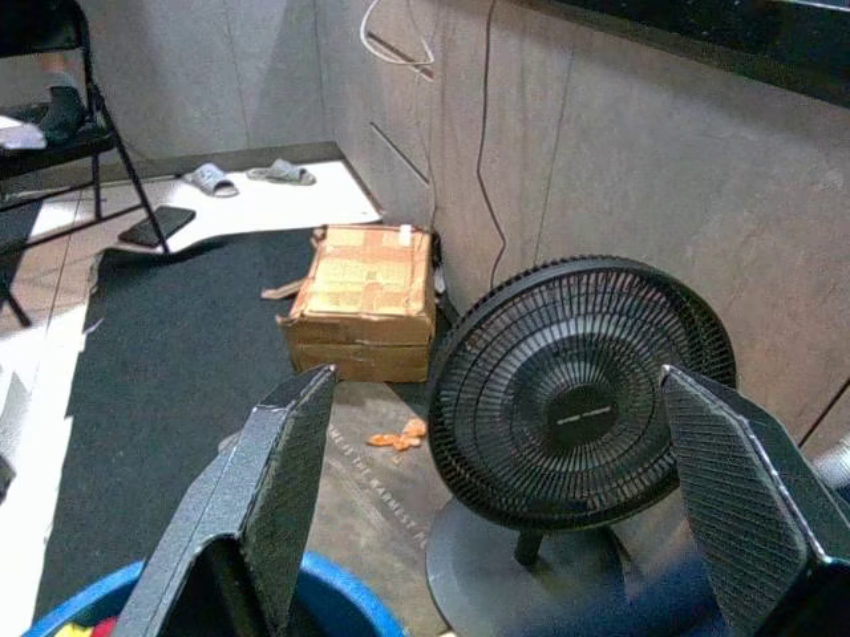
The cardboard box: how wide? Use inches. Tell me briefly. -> Somewhere near 11.1 in.
